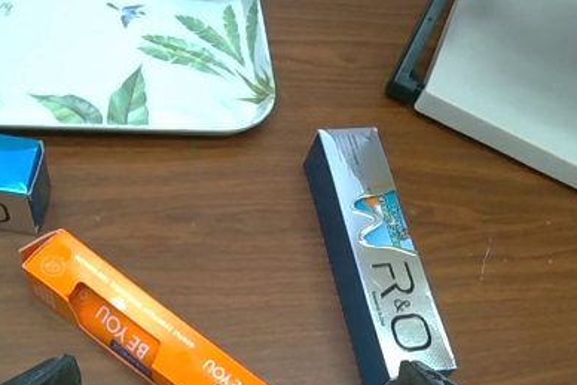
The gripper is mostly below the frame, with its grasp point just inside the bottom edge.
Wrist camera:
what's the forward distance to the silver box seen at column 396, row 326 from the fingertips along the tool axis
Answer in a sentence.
The forward distance from the fingertips along the approach axis to the silver box seen at column 396, row 326 is 136 mm.
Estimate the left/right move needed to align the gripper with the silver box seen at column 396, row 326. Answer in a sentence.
Compared with the fingertips, the silver box seen at column 396, row 326 sits off to the side by 88 mm to the right.
